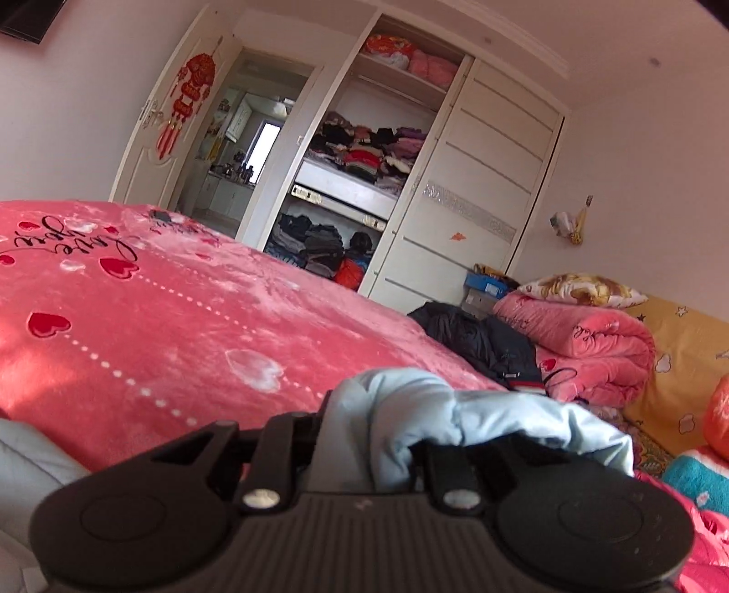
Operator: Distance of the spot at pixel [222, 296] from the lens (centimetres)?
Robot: 53.8 cm
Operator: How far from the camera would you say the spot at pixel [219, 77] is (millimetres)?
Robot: 2026 mm
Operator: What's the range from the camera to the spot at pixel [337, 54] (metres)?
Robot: 2.103 m
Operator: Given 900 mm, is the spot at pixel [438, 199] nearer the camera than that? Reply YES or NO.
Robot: NO
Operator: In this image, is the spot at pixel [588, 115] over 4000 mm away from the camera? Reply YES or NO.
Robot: NO
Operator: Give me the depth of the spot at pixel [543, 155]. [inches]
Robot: 79.5 in
